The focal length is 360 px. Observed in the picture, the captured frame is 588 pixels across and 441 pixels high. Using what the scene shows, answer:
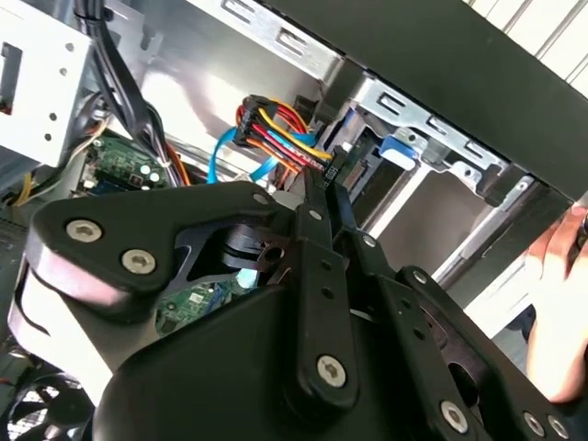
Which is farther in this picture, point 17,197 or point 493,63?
point 17,197

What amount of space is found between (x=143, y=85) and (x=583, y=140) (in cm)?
29.7

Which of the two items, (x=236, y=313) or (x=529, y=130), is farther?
(x=529, y=130)

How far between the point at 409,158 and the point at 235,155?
199mm

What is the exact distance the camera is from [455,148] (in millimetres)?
160

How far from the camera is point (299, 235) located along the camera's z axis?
0.354ft

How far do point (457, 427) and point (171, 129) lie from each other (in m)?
0.310

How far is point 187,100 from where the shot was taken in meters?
0.307

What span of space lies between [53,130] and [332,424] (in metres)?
0.159

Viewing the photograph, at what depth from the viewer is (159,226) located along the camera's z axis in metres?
0.082

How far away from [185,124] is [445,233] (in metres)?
0.229

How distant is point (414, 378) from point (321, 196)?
84 mm

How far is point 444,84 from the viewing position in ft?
0.465

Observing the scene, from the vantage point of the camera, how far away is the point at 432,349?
81 mm

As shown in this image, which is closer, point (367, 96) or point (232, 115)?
point (367, 96)

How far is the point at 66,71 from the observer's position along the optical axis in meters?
0.143

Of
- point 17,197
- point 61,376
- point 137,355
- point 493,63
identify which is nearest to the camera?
point 137,355

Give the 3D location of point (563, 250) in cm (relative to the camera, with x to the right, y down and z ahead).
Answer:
(27.4, 3.2, 36.3)

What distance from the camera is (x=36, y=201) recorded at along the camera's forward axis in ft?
1.087

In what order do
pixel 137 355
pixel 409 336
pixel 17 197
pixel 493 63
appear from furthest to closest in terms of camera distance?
pixel 17 197
pixel 493 63
pixel 409 336
pixel 137 355

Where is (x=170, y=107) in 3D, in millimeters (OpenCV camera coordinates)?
(-104, -94, 309)

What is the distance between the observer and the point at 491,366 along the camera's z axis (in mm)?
90

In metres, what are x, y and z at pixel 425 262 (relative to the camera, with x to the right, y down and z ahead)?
(0.087, 0.029, 0.237)
